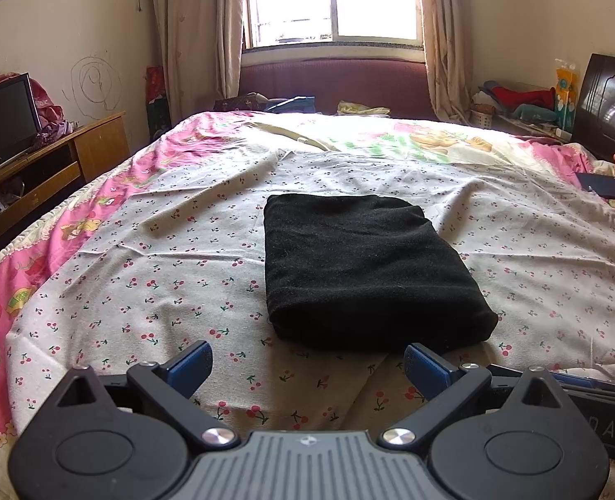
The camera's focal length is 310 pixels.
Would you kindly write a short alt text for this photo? A folded black cloth item lies on a bed with a cherry-print sheet, in front of a robotic gripper.
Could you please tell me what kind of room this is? A bedroom.
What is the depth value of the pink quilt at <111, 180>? about 732 mm
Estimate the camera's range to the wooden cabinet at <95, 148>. about 1100 mm
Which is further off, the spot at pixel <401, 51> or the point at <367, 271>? the spot at pixel <401, 51>
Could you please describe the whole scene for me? A dark gripper with blue-padded fingers reaches over a bed, where a folded piece of black fabric lies on a pale sheet printed with small red cherries. Pink, colourful bedding shows around the edges, and there is a bright window with beige curtains behind the bed. A wooden cabinet with a dark screen on it stands on the left, and a pile of assorted items sits in the back right corner.
